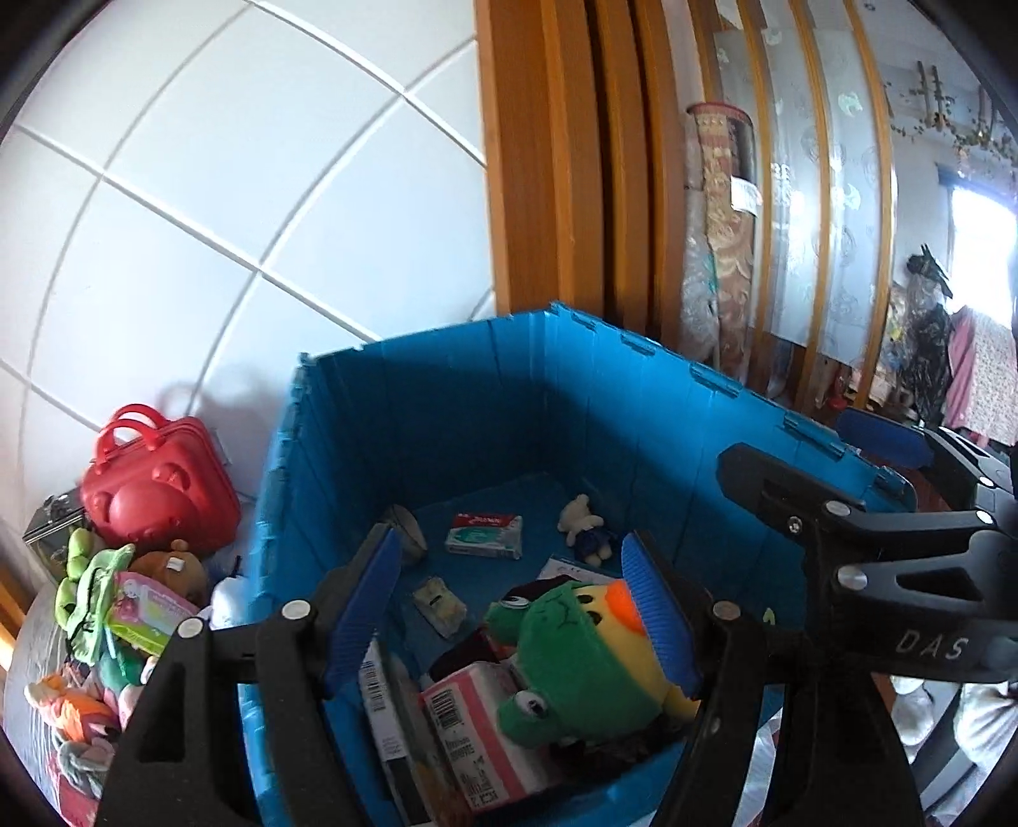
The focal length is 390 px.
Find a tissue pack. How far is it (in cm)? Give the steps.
Location: (483, 535)
Edge pixels: (448, 534), (522, 537)
Size in the image = √((522 - 448)² + (537 - 534)²) = 74 px
Physical size ≈ 10.9 cm
Distance = focal length × physical size / size in the image = 390 × 10.9 / 74 = 57.4 cm
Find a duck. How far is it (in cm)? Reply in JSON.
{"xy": [572, 662], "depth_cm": 18.9}
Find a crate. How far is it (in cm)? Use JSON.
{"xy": [477, 414], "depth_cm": 61.4}
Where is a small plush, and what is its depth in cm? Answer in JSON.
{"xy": [581, 527], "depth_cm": 53.6}
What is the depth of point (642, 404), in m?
0.432
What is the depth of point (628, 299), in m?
0.787
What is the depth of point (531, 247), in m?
0.663
